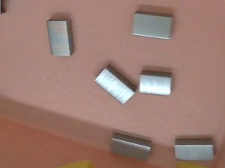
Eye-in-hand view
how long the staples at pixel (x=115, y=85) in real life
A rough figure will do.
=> about 2 cm
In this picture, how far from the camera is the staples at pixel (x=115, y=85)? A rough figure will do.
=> about 17 cm
